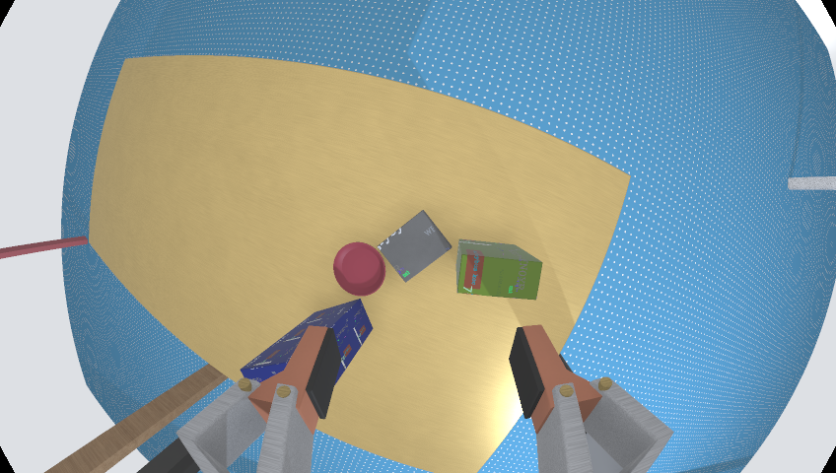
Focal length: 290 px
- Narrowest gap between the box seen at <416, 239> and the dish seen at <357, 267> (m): 0.005
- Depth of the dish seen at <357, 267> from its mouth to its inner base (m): 0.011
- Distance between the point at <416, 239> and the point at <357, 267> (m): 0.103
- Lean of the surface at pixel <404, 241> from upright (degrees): 90
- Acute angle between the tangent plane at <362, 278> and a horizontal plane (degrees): 0
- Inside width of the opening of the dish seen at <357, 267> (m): 0.078
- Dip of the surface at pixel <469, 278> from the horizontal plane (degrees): 0
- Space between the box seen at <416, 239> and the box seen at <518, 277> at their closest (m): 0.009
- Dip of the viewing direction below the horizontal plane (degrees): 81
